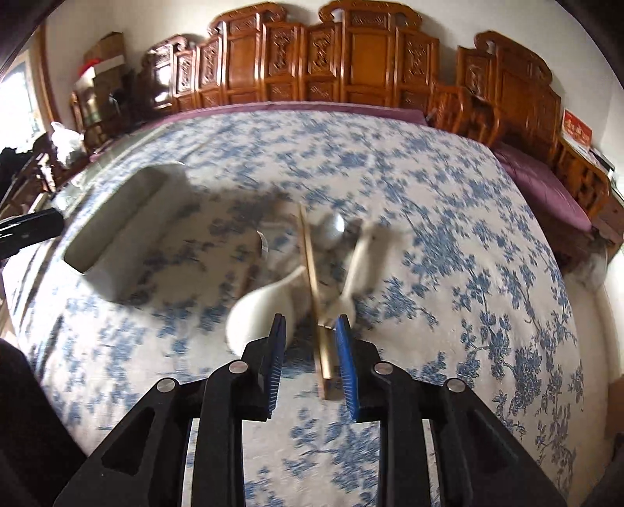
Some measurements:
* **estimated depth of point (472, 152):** 43 centimetres.
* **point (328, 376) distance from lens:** 16 centimetres.
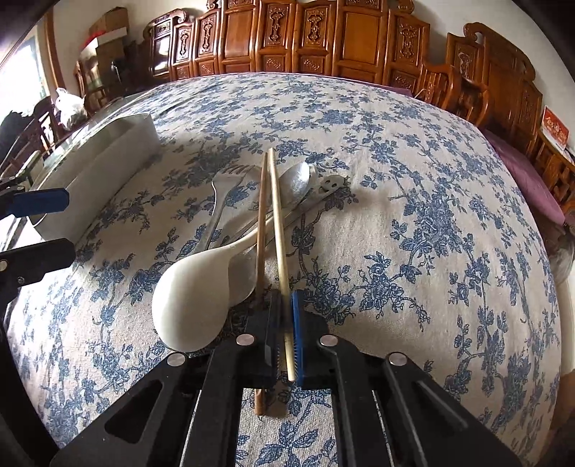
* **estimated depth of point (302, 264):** 15 centimetres.
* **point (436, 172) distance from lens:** 21 centimetres.
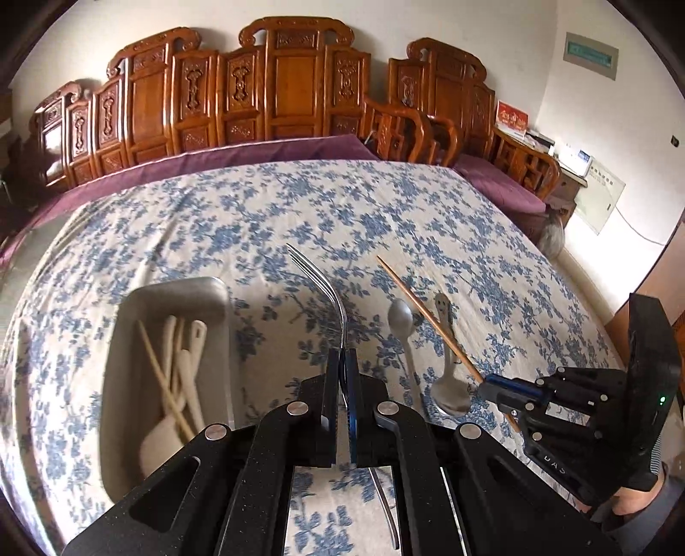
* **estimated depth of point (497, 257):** 40 centimetres.
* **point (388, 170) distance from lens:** 59 centimetres.
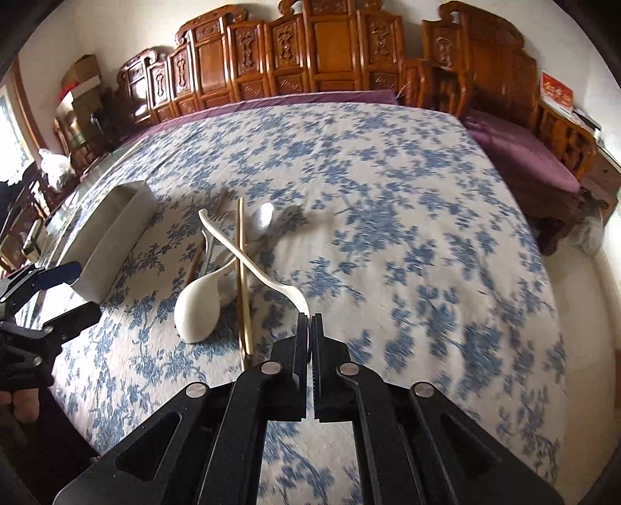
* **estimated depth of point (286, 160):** 36 centimetres.
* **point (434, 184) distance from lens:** 29 centimetres.
